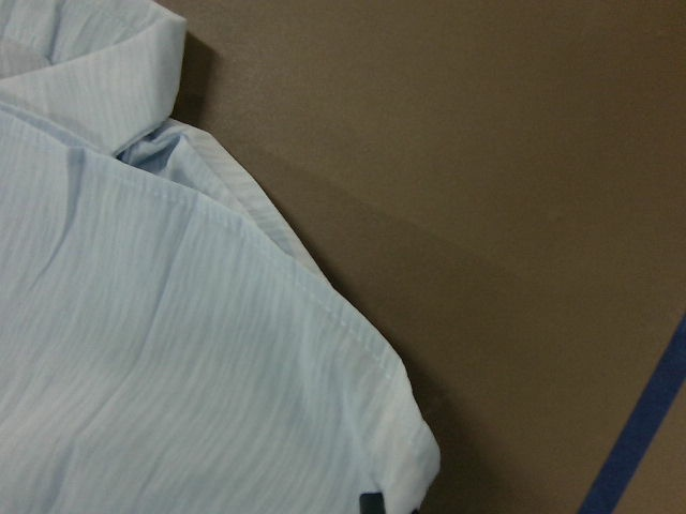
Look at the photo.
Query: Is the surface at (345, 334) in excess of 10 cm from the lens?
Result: yes
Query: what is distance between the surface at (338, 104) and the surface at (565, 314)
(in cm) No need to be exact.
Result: 12 cm
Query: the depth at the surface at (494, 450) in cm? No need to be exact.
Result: 18 cm
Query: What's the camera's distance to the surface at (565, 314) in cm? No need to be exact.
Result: 18 cm
